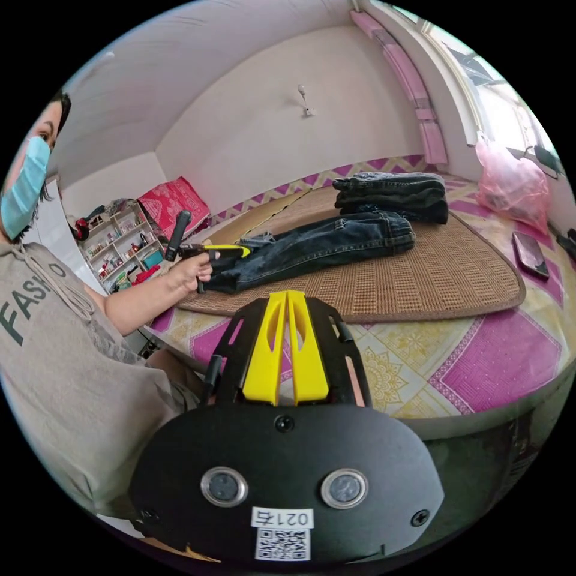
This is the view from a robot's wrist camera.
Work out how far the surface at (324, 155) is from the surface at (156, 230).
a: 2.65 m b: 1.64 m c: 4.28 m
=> a: 2.65 m
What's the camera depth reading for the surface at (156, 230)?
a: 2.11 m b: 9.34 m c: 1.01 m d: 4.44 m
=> a: 2.11 m
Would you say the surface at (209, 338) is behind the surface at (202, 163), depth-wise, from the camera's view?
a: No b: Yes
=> a: No
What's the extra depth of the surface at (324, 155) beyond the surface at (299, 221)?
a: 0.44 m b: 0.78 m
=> b: 0.78 m
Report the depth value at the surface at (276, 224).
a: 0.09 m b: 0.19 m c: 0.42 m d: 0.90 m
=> d: 0.90 m
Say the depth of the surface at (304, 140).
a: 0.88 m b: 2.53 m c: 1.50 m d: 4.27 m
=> c: 1.50 m
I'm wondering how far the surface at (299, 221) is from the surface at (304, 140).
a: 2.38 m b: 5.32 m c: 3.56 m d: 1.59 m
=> d: 1.59 m
